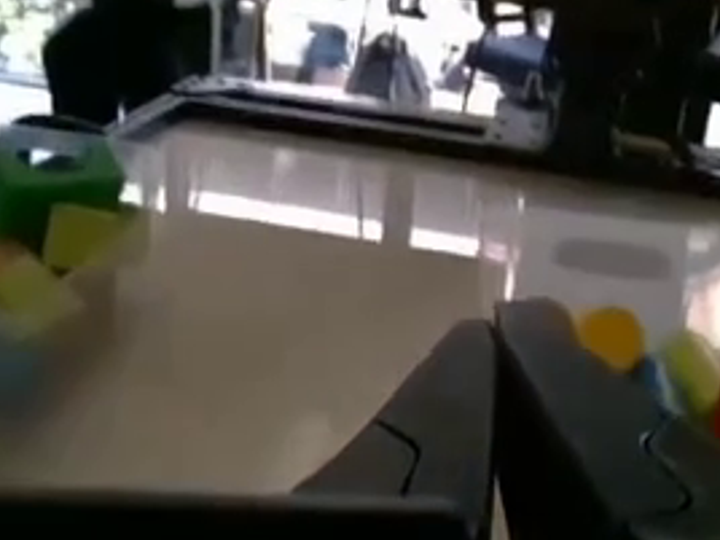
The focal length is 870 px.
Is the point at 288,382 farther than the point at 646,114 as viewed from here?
No

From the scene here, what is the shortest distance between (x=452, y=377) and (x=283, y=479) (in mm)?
287

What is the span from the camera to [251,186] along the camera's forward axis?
65.4 cm

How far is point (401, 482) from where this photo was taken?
0.063 metres

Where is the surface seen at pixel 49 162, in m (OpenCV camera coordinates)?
(-0.165, -0.058, 0.465)

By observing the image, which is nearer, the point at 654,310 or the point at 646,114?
the point at 654,310

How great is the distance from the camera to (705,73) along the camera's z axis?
993 millimetres

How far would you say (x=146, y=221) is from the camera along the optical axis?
1.461ft

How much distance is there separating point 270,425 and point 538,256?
263 mm

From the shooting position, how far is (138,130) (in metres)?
0.720

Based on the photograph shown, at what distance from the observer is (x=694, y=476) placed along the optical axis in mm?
64

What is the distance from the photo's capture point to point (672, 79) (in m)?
1.013

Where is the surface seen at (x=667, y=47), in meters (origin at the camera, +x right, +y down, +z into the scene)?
(0.365, -0.264, 1.004)

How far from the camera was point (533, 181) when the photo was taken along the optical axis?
72.0 cm

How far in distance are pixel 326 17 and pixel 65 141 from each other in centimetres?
313.4

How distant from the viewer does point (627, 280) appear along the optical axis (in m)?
0.561

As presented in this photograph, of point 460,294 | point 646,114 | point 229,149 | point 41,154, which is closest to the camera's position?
point 41,154

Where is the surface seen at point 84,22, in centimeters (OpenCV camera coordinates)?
(-80.5, -72.3, 251.3)

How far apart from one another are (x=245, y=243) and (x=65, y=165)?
0.140 m

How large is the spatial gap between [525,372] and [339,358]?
1.188ft

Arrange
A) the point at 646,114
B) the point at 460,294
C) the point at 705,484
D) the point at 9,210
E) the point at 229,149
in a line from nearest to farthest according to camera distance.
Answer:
the point at 705,484, the point at 9,210, the point at 460,294, the point at 229,149, the point at 646,114

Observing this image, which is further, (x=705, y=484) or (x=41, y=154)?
(x=41, y=154)
